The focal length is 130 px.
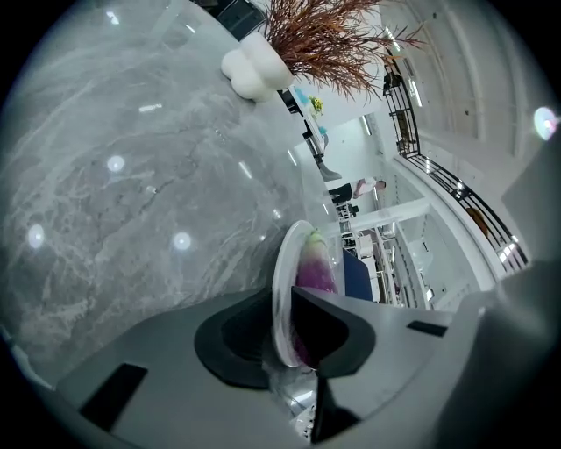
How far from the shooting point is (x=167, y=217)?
0.064 meters

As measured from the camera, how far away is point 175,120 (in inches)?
2.89

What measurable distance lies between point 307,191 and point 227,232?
0.791ft

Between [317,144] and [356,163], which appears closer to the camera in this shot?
[317,144]

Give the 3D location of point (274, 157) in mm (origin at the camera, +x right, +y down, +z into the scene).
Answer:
(-13, -108, 205)

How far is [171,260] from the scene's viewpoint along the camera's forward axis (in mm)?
61

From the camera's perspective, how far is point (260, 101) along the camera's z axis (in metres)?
0.188

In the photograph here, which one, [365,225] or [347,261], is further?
[365,225]

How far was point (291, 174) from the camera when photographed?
248mm

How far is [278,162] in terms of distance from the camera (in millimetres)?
212

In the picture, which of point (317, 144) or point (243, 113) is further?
point (317, 144)

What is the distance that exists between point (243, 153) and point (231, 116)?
59mm

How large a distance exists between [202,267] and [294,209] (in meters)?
0.164

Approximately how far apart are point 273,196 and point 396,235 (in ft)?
10.535

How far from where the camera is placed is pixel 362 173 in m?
5.031

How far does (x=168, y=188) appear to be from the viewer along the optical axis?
0.221 ft

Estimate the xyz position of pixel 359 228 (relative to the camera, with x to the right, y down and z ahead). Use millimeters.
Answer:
(1658, 118, 2614)
